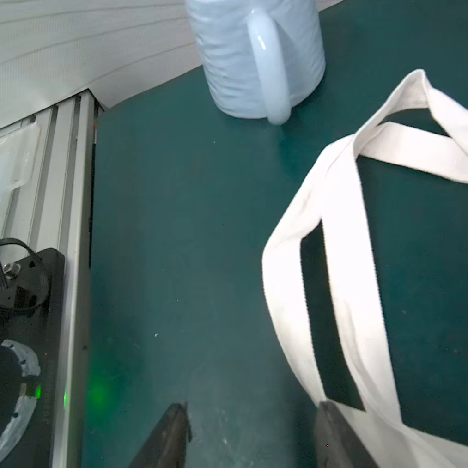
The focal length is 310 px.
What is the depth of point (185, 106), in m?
0.311
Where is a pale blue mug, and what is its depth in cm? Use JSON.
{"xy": [252, 14], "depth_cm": 19.2}
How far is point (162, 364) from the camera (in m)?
0.185
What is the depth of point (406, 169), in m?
0.204
